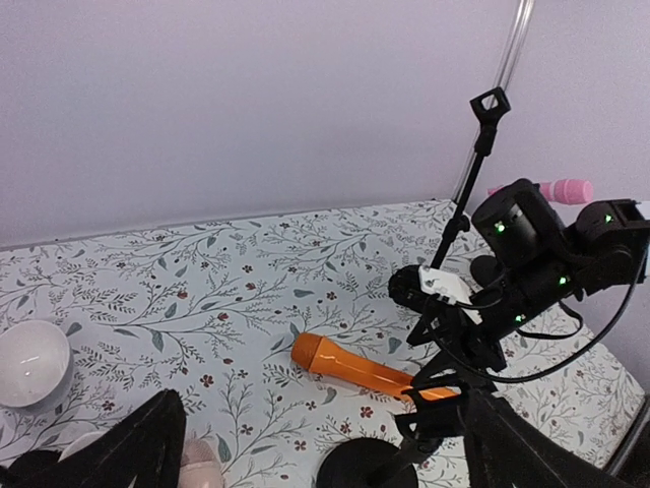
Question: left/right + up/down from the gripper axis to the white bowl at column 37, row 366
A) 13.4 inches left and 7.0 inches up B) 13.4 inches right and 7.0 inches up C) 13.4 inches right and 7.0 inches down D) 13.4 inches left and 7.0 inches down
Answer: D

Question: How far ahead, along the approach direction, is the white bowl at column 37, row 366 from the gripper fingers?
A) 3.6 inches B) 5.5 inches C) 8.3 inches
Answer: B

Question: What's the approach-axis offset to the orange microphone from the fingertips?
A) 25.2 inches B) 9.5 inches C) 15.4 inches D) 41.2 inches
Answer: B

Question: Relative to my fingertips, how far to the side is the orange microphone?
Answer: 0.3 inches left

